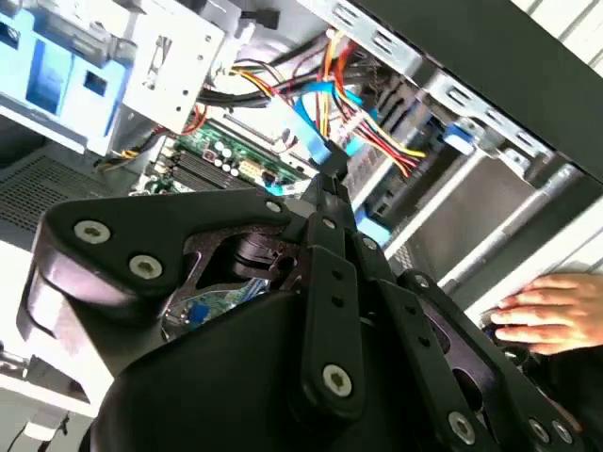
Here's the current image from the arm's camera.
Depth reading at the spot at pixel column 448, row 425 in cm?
roughly 6.5 centimeters
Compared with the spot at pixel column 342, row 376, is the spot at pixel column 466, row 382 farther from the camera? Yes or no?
yes
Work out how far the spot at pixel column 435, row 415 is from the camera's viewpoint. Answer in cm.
roughly 6.6 centimeters
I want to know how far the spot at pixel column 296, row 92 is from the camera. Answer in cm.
roughly 29.3 centimeters
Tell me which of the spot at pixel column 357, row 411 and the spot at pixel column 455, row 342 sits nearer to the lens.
the spot at pixel column 357, row 411
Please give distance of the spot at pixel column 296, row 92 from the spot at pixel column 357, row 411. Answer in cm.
roughly 26.8 centimeters
